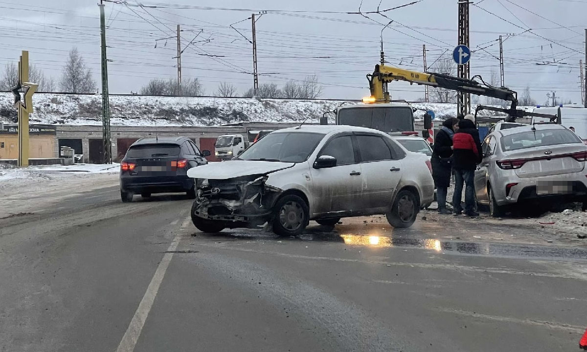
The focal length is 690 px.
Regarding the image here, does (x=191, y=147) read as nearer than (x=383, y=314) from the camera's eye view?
No

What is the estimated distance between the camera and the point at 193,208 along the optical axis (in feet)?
32.6

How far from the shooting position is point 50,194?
69.0 ft

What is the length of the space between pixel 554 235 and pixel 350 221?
3.69 metres

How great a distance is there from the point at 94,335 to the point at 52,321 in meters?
0.60

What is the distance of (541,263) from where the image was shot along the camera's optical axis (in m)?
7.54

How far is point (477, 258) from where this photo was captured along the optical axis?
25.9ft

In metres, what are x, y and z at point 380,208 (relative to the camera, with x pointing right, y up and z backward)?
(1.35, -0.50, -10.66)

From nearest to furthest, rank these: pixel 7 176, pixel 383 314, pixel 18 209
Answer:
pixel 383 314 < pixel 18 209 < pixel 7 176

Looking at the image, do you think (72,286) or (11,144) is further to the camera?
(11,144)

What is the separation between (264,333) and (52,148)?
58.0 meters

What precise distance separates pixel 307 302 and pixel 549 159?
23.0 ft

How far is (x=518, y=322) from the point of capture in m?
5.19

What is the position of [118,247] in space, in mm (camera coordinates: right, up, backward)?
(-2297, -932, -9016)

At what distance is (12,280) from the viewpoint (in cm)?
688

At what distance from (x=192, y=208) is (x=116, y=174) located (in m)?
26.5

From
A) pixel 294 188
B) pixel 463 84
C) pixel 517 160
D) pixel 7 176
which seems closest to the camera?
pixel 294 188

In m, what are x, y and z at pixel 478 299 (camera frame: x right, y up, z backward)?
(1.59, -1.06, -5.90)

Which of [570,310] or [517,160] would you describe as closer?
[570,310]

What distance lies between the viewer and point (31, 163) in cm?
4512

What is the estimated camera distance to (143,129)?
6406cm

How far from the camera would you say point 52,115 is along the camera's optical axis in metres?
66.7

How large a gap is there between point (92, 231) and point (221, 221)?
8.05 feet
